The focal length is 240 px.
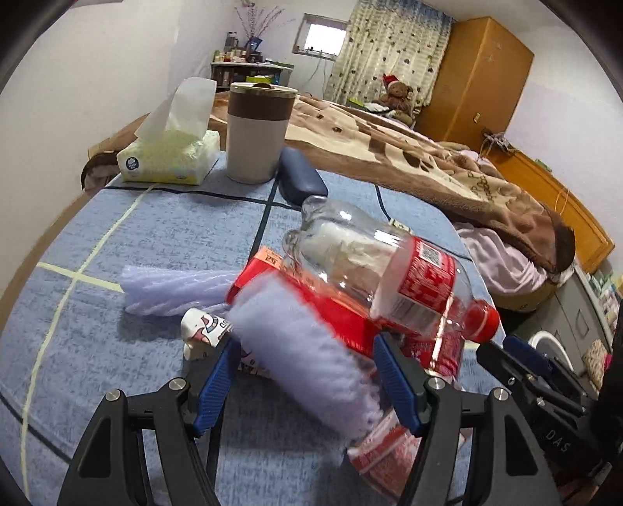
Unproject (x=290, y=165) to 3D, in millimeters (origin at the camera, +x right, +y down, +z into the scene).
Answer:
(-26, -151, 310)

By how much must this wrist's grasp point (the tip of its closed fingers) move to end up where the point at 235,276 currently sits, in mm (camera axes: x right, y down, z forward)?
(-52, -32, 33)

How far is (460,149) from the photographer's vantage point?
1.392m

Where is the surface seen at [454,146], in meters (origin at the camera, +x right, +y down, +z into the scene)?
(1.136, -0.987, 1.425)

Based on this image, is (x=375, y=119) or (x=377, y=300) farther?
(x=375, y=119)

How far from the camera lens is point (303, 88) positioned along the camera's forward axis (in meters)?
1.943

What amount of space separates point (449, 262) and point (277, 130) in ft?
0.813

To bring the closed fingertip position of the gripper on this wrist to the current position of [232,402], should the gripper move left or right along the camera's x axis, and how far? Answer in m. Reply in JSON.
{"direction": "left", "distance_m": 0.048}

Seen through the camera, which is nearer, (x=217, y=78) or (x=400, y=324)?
(x=400, y=324)

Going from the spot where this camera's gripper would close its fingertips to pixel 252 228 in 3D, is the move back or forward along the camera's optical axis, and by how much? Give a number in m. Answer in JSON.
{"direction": "forward", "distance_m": 0.109}

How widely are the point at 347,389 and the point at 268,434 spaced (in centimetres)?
6.4

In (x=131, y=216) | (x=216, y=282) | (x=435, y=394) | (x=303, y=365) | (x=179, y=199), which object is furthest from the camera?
(x=179, y=199)

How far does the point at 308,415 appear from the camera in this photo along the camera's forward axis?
0.137 metres

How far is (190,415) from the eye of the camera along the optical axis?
0.191 feet

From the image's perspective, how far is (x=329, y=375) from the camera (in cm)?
10.2

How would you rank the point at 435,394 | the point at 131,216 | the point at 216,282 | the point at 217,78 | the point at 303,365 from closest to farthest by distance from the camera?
the point at 435,394, the point at 303,365, the point at 216,282, the point at 131,216, the point at 217,78

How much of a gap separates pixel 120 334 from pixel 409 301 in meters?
0.195

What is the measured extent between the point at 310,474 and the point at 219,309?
0.125 metres

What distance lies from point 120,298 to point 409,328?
211mm

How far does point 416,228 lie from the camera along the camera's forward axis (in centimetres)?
32.2

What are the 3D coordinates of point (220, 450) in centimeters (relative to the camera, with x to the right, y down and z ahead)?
(-5.3, 10.6, 10.7)

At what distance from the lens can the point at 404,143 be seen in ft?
2.882

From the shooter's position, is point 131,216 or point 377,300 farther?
point 131,216

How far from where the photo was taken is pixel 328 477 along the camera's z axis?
10.9 cm

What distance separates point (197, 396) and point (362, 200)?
32.9cm

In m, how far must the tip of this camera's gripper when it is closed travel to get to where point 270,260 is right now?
0.055

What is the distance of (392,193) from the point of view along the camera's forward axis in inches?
14.99
